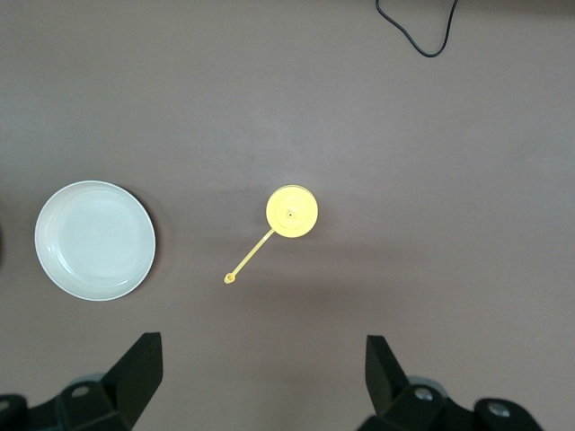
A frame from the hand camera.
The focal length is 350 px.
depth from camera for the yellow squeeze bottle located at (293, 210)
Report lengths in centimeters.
41.0cm.
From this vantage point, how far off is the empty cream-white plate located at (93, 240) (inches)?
22.8in.
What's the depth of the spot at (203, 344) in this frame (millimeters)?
600mm.
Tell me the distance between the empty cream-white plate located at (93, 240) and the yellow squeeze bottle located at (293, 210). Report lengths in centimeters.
37.6cm.
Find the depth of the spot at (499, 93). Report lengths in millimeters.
553mm.
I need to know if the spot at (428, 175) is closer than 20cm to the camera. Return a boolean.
False
